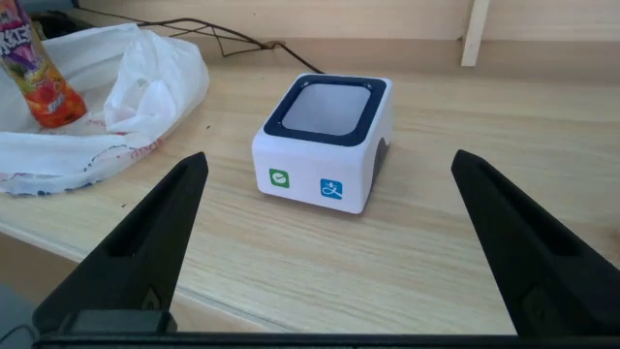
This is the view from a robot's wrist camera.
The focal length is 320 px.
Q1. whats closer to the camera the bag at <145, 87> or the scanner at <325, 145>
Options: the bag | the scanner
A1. the scanner

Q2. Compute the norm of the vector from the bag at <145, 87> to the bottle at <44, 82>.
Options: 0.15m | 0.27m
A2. 0.15m

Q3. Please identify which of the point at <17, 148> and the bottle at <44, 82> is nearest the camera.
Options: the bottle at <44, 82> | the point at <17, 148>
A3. the point at <17, 148>

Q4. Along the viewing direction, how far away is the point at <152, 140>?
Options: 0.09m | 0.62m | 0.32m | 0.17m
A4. 0.32m

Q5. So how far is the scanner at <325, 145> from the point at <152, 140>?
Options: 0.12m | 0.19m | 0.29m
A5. 0.19m

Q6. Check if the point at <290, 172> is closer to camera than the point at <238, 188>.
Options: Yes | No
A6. Yes

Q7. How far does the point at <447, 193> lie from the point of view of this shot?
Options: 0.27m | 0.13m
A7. 0.27m

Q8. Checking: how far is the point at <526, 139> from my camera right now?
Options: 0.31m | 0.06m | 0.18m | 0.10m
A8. 0.31m

